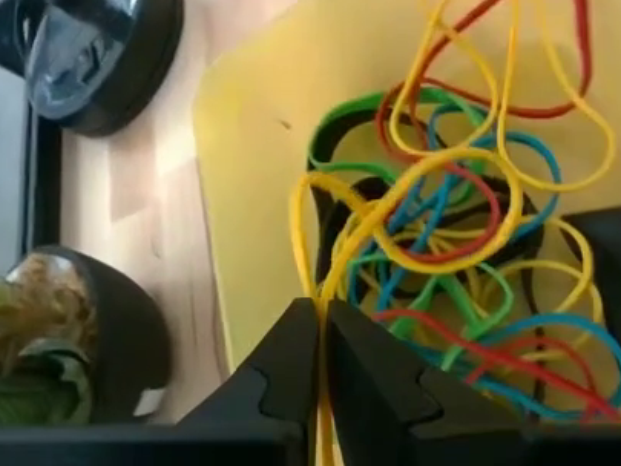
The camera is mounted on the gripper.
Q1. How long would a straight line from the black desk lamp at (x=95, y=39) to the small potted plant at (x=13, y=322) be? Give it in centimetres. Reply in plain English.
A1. The straight-line distance between the black desk lamp at (x=95, y=39) and the small potted plant at (x=13, y=322) is 19.6 centimetres.

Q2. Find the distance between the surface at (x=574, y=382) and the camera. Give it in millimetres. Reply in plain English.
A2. Seen from the camera, the surface at (x=574, y=382) lies at a depth of 143 millimetres.

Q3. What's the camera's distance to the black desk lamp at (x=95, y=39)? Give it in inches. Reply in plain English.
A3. From the viewpoint of this photo, the black desk lamp at (x=95, y=39) is 11.6 inches away.

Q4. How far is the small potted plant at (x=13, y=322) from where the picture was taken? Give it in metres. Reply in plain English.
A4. The depth of the small potted plant at (x=13, y=322) is 0.173 metres.

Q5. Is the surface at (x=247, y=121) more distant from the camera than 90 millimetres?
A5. Yep

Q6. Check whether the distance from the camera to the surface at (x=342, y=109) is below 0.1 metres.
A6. Nope

